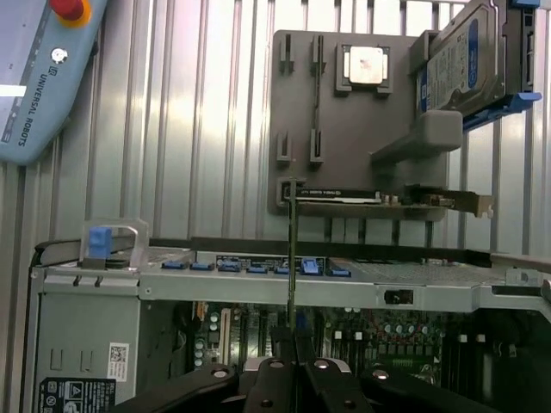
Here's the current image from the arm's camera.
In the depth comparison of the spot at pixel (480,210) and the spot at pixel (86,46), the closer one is the spot at pixel (480,210).
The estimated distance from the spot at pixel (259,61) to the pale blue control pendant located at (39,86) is 241 millimetres.
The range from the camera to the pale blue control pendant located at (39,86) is 356 millimetres.
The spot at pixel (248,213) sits 393 millimetres from the camera.
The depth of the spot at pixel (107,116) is 391 millimetres.
